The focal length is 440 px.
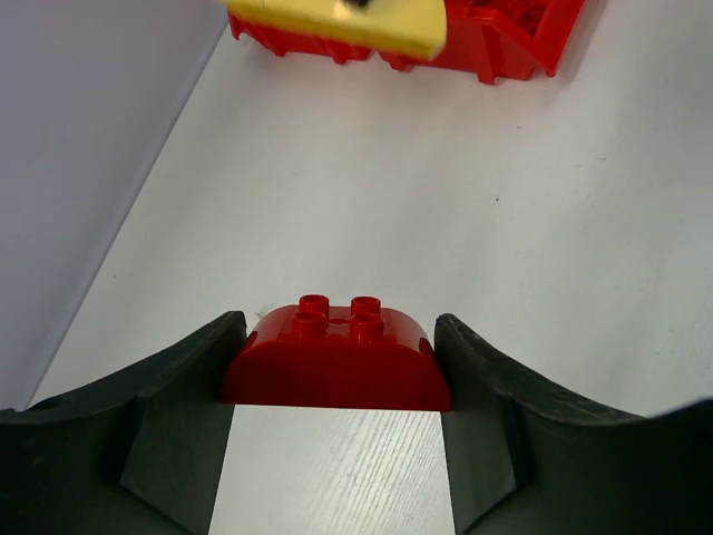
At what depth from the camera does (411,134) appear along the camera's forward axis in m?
0.390

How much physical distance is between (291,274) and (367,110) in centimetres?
17.4

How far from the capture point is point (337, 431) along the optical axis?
1.128 feet

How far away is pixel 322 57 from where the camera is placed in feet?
1.525

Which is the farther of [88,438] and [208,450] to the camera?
[208,450]

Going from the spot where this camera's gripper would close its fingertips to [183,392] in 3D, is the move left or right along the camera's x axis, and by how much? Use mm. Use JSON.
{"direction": "left", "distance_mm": 32}

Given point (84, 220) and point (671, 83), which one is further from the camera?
point (84, 220)

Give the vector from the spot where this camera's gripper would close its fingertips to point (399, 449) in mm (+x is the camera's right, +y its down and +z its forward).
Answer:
(40, 112, 170)

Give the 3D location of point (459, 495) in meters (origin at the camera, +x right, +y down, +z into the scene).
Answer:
(0.027, 0.056, 0.109)

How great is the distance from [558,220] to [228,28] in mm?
475

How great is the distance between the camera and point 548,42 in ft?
1.026

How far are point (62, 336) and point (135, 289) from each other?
0.140 m

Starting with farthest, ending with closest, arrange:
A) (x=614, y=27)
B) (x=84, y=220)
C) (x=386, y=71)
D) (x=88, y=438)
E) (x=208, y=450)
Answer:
(x=84, y=220) > (x=386, y=71) > (x=614, y=27) > (x=208, y=450) > (x=88, y=438)

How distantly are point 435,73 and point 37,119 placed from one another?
0.416 meters

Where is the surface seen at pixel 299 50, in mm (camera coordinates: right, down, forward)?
(-58, -247, 476)

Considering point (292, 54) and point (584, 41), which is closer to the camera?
point (584, 41)

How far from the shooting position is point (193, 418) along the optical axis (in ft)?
0.333

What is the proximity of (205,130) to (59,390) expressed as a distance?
349 mm

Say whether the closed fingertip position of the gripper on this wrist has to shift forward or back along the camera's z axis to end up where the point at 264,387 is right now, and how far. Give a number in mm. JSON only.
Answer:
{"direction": "back", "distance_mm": 36}

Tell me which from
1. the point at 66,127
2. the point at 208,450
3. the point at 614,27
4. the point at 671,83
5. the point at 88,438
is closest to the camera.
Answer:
the point at 88,438

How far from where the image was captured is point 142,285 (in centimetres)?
49.0

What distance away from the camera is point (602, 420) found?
5.9 centimetres

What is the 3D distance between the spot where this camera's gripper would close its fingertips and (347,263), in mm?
234

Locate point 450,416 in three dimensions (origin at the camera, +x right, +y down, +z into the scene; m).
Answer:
(0.027, 0.039, 0.119)

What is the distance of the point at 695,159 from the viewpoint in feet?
0.940

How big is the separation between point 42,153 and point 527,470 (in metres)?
0.571

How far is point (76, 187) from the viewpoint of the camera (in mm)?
510
